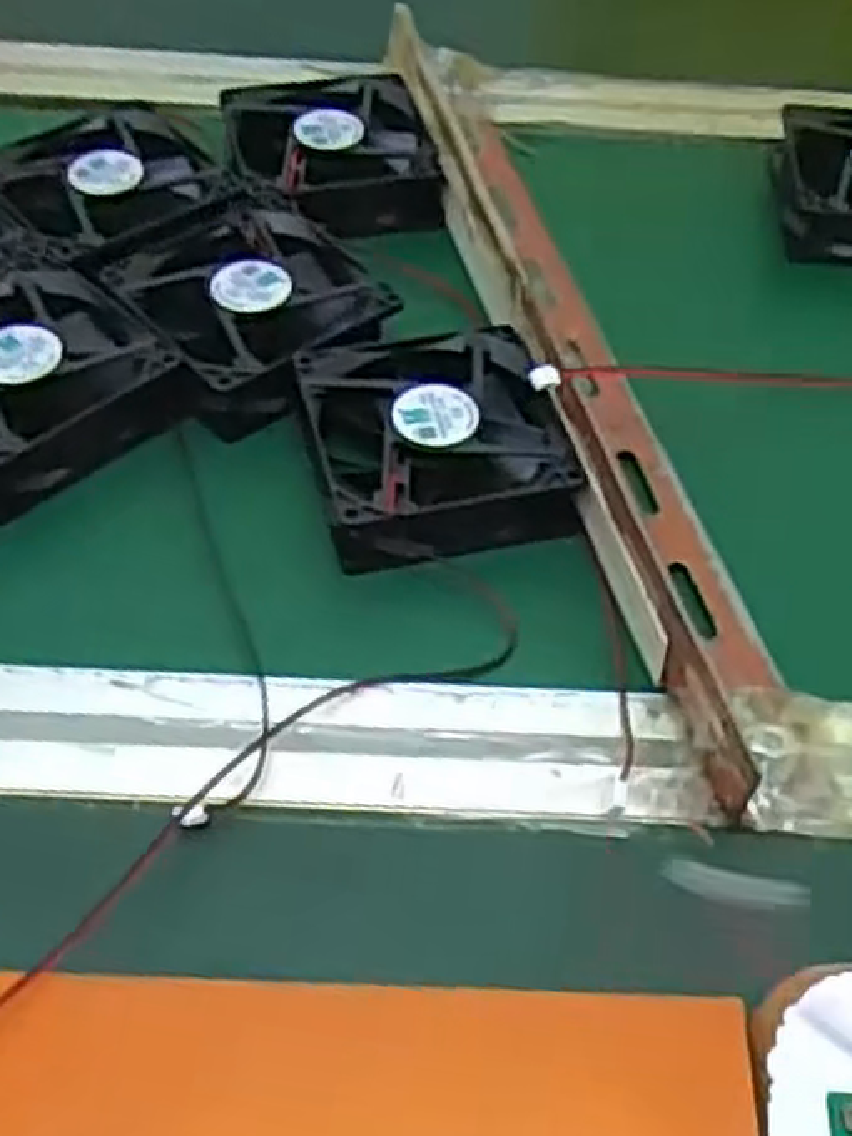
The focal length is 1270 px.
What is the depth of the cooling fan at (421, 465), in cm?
42.2
